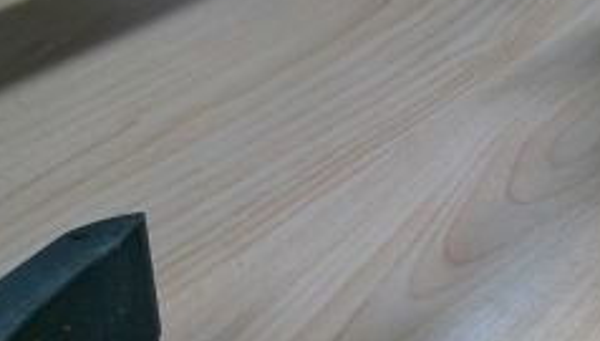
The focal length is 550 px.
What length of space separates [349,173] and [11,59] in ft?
0.915

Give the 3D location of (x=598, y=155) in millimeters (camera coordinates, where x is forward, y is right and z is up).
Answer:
(269, 155, 8)

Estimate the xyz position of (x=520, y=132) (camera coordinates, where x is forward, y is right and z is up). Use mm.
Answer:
(290, 121, 21)

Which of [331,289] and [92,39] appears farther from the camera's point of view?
[92,39]

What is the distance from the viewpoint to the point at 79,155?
329 mm

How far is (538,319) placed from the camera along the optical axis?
20.8 centimetres

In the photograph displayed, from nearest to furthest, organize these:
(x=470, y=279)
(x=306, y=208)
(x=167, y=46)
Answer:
1. (x=470, y=279)
2. (x=306, y=208)
3. (x=167, y=46)

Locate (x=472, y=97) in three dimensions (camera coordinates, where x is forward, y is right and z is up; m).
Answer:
(0.318, 0.103, 0.043)

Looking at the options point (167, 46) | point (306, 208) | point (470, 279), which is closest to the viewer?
point (470, 279)

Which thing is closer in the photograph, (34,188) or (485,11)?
(34,188)

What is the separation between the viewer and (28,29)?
0.454 meters

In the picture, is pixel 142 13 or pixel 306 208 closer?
pixel 306 208

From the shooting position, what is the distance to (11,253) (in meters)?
0.280

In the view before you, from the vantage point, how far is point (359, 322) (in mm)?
221

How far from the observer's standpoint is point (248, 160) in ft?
1.003

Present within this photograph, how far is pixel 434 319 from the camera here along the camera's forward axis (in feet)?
0.709

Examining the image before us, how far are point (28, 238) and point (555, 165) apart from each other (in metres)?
0.267

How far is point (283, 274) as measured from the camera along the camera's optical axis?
0.245 metres

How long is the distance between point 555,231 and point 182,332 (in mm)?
171

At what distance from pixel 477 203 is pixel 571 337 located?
0.078m

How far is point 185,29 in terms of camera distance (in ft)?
1.390

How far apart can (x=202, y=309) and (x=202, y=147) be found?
10.9cm

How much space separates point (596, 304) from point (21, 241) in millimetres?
269
